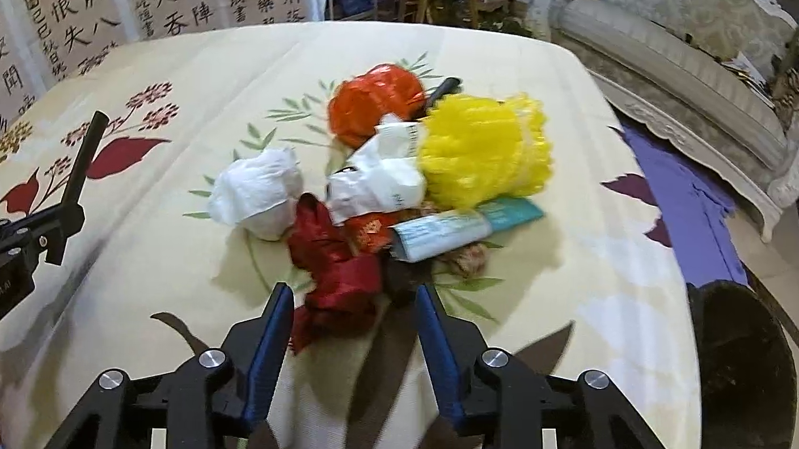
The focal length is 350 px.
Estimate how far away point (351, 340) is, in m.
0.14
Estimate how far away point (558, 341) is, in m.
0.13
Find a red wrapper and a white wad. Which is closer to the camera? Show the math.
Red wrapper: at (338, 271), depth ≈ 12.8 cm
White wad: at (258, 192), depth ≈ 15.4 cm
Depths: 12.8 < 15.4
Closer to the camera: red wrapper
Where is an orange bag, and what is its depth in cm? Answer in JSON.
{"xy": [375, 104], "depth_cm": 19.2}
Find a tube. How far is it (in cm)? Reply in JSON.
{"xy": [445, 229], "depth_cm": 13.9}
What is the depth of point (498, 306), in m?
0.14
